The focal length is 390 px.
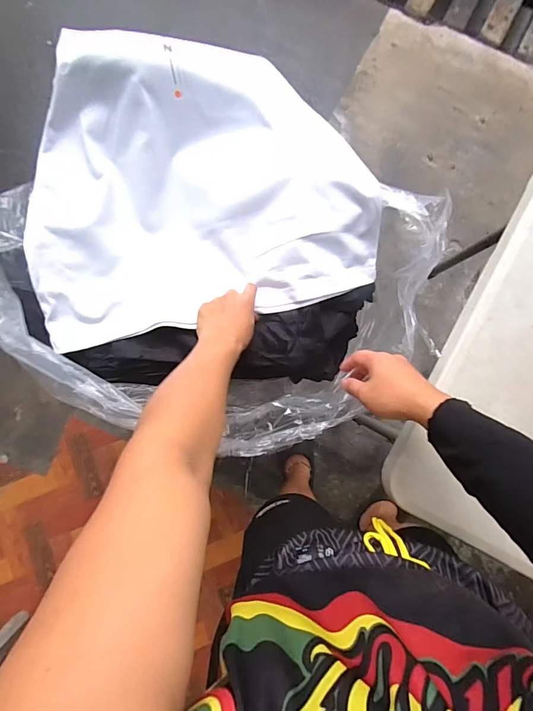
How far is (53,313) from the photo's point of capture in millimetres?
621

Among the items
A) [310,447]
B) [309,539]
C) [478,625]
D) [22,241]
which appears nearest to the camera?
[478,625]

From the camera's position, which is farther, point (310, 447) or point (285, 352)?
point (310, 447)

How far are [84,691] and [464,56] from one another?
188.7cm

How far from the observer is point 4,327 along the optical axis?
52.8 cm

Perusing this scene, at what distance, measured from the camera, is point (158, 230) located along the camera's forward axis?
2.188 feet

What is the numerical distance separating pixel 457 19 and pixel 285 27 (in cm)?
61.4

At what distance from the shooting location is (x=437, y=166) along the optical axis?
135.1 centimetres

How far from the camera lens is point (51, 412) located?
1300 mm

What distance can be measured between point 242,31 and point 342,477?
1620 millimetres

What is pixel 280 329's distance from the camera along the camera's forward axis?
0.640 meters

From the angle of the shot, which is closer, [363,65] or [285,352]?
[285,352]

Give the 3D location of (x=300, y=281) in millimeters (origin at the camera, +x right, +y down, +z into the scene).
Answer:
(54, -118, 622)

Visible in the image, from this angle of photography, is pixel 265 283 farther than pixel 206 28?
No

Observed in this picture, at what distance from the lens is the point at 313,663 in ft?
0.725

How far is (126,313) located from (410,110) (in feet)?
4.303

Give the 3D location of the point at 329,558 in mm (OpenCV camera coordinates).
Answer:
(70, 226, 434)

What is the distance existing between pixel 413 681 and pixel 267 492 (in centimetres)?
117.7

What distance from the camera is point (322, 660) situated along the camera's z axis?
0.226m

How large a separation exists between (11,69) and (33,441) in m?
1.277

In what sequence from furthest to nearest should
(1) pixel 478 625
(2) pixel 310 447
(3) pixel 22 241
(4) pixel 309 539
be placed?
(2) pixel 310 447 → (3) pixel 22 241 → (4) pixel 309 539 → (1) pixel 478 625

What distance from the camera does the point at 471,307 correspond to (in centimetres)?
56.0

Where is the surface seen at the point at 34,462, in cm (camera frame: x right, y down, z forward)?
(-77.7, 35.7, 130.9)
